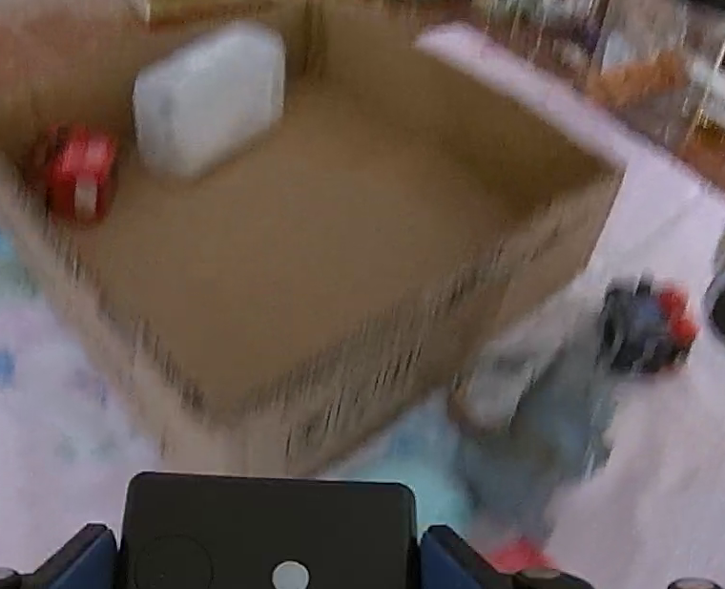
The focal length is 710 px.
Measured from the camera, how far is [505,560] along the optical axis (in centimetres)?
25.9

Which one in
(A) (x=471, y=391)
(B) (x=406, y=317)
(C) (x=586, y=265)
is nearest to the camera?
(B) (x=406, y=317)

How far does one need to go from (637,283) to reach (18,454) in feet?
1.04

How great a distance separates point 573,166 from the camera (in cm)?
36.3

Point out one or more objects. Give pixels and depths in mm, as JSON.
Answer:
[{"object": "open cardboard box", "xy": [516, 262], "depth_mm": 297}, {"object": "dark toy", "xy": [644, 317], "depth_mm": 344}]

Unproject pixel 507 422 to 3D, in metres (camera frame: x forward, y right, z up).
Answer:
(0.314, 0.066, -0.057)

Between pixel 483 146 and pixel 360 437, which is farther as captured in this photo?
pixel 483 146

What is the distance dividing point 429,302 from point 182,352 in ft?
0.38

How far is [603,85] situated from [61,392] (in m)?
0.47

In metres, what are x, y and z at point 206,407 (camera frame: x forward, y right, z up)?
(0.210, -0.047, -0.034)

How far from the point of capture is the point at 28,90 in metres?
0.34

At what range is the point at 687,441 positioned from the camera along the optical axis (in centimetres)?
32.6

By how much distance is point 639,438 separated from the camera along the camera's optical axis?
1.061 ft

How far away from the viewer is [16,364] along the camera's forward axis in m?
0.30

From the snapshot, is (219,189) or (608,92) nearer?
(219,189)

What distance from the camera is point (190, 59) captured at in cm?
36.0

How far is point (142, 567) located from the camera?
0.440 feet

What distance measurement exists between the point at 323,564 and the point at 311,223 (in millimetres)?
254
